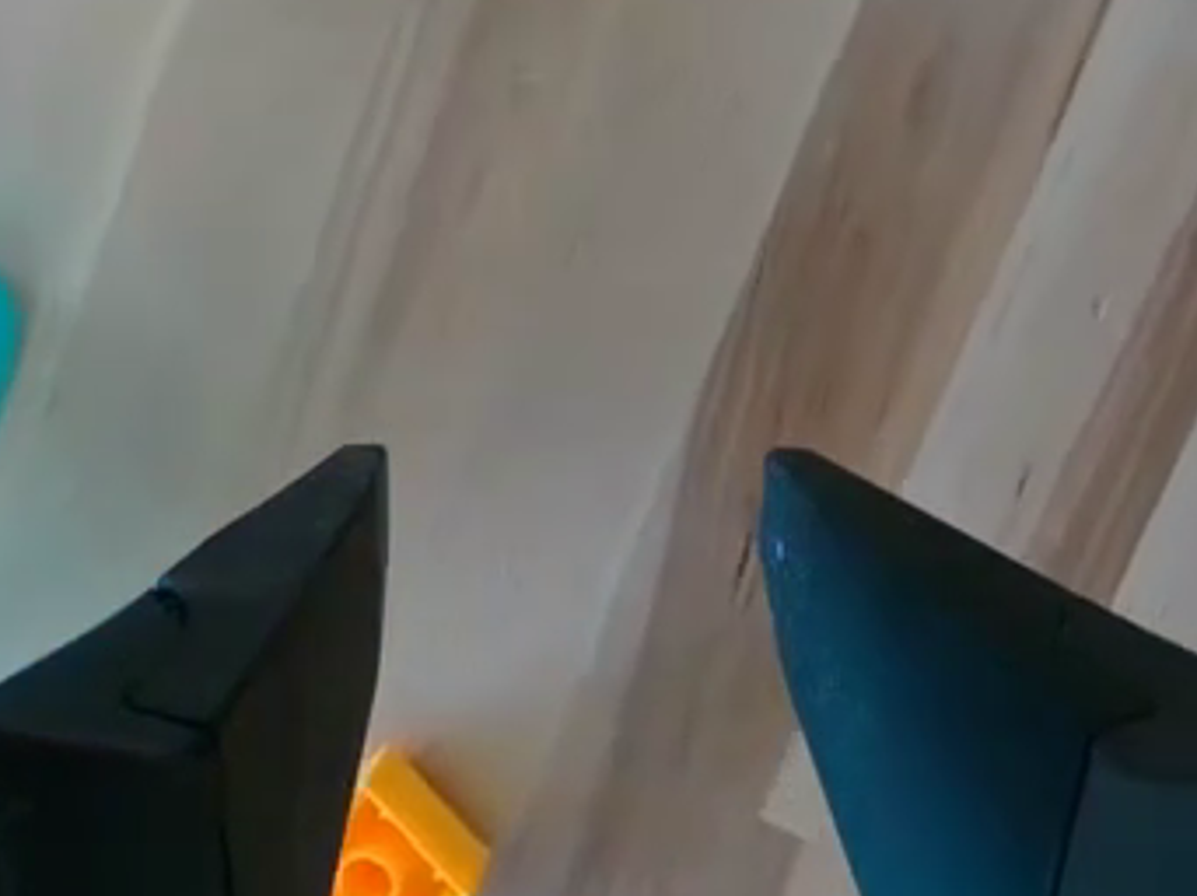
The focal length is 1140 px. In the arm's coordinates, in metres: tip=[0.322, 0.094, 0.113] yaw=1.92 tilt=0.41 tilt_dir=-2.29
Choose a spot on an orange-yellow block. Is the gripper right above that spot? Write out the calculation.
Orange-yellow block: at (407, 873)
Spot straight below the gripper: (667, 404)
Error right in the image ≈ -0.050 m
Error up in the image ≈ -0.093 m
Image right, in the arm's axes = (cos(yaw), sin(yaw)) = (cos(1.92), sin(1.92)) = (-0.342, 0.940)
Image up, in the arm's axes = (-sin(yaw), cos(yaw)) = (-0.940, -0.342)
Move = error right × image right + error up × image up = -0.050 × (-0.342, 0.940) + (-0.093) × (-0.940, -0.342) = (0.105, -0.015) m
Target = tip + move = (0.322, 0.094) + (0.105, -0.015) = (0.427, 0.079) m
Length of the move = √(0.105² + (-0.015)²) = 0.106 m
Lined up (within 0.02 m)? 0.106 ≥ 0.02, so no
